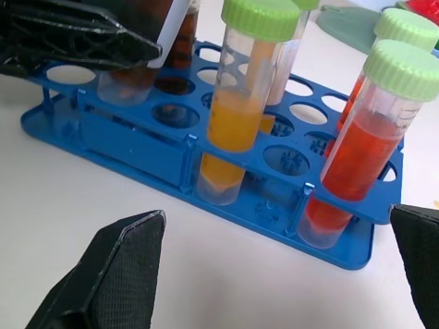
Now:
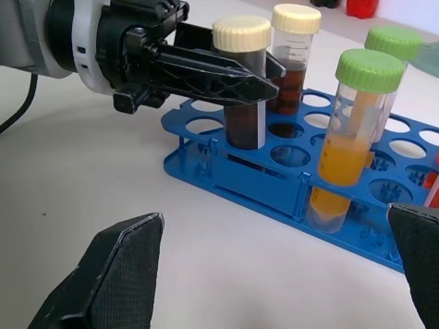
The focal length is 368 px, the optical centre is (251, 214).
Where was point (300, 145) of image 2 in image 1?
[187, 103]
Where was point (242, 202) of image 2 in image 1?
[122, 170]
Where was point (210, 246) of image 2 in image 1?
[78, 224]
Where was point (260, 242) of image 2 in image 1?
hidden
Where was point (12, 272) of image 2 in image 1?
out of view
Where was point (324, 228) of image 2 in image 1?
[216, 201]
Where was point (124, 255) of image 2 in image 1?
on the gripper
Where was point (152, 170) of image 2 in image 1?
[8, 130]
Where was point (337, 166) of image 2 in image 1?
[227, 130]
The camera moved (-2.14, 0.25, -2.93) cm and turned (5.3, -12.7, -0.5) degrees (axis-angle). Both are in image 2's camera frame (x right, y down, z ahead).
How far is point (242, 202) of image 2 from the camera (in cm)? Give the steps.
In image 1: (122, 170)
Lens distortion: small
With the camera's turn undone = (122, 170) rotated by (-5.3, 12.7, 0.5) degrees = (209, 205)
Parallax in x = 209 - 242 = -33 px
Pixels from centre = 209 - 251 = -42 px
Depth = (focal length · move right - pixels from centre · move ahead) / parallax = (368 · (-2.14) - (-42) · (-2.93)) / (-33) = (-787.52 - 123.06) / (-33) = -910.58 / (-33) = 27.6 cm
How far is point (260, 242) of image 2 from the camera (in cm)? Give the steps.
In image 1: hidden, so can't triangulate
Depth ≈ 24.8 cm
